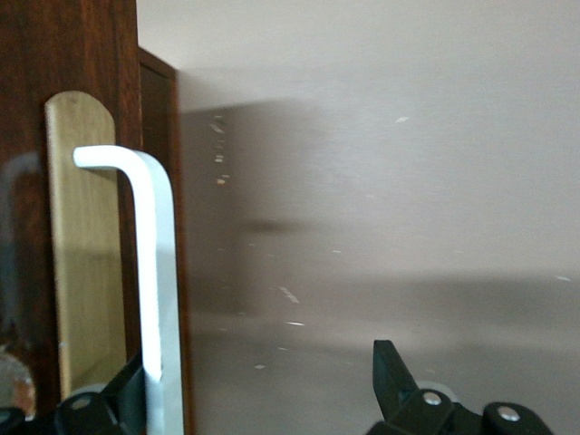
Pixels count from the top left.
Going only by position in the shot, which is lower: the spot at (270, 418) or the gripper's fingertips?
the spot at (270, 418)
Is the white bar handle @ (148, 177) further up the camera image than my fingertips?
yes
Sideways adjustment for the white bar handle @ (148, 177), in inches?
1.5 left
